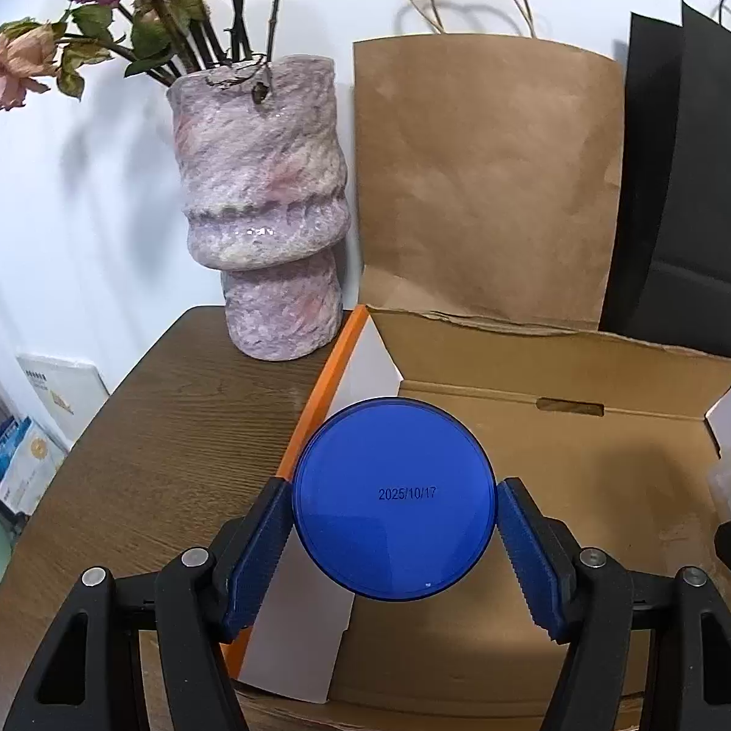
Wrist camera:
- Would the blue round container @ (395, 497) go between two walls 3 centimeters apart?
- No.
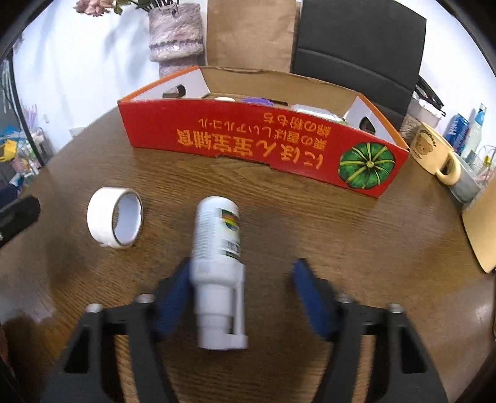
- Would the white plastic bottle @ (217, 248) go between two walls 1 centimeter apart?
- No.
